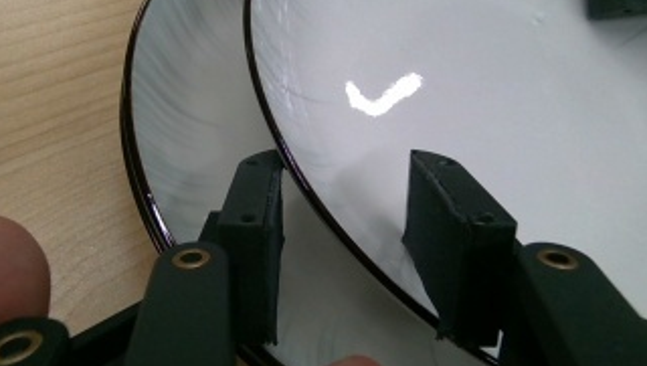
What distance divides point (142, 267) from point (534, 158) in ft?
0.46

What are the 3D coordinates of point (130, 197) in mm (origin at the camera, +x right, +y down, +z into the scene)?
(-57, 4, 127)

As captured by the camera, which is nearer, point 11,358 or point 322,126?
point 11,358

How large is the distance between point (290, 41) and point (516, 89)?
94 mm

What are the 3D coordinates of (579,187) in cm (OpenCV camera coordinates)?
(9.7, 0.1, 16.9)

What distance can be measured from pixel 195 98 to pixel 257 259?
0.06 m

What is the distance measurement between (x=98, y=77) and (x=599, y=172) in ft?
0.61

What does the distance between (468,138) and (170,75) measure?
10.6 centimetres

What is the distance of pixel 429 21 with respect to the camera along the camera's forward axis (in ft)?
0.57

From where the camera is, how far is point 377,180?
132mm

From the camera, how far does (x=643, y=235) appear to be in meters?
0.17

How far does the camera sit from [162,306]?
0.06 metres

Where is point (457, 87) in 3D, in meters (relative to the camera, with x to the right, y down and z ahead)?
(0.051, -0.036, 0.167)

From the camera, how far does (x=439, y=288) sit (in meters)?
0.08

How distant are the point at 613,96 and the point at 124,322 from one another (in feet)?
0.64

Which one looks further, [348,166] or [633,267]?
[633,267]

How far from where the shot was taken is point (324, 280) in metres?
0.10

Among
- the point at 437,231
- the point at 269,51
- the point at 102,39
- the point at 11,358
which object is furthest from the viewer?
the point at 102,39

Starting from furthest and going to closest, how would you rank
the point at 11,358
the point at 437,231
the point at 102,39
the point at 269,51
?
the point at 102,39 > the point at 269,51 > the point at 437,231 > the point at 11,358

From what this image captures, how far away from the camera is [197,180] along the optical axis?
104mm

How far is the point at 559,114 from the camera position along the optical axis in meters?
0.17

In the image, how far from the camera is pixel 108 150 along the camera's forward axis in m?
0.13

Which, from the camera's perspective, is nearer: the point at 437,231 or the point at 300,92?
the point at 437,231
